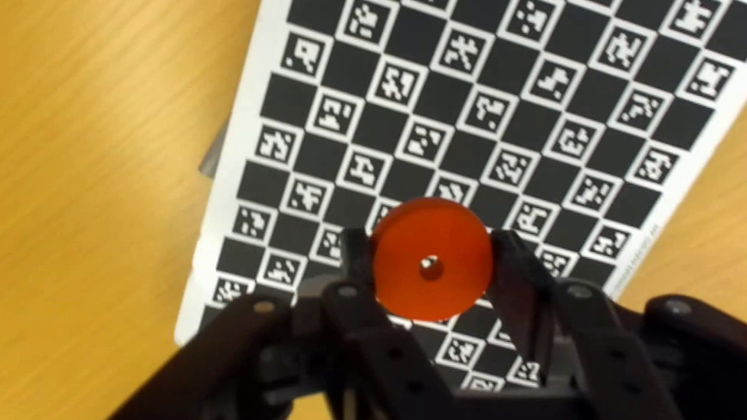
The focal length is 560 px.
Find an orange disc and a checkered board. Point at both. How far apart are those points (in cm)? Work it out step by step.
Orange disc: at (430, 240), depth ≈ 15.7 cm
Checkered board: at (512, 57), depth ≈ 22.4 cm
Gap across the image ≈ 8.0 cm
Depth gap = 22.4 - 15.7 = 6.7 cm
Distance = sqrt(gap across the image^2 + depth gap^2) = sqrt(8.0^2 + 6.7^2) = 10.4 cm
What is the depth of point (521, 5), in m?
0.215
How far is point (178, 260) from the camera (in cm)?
28.8
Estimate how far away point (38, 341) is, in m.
0.315
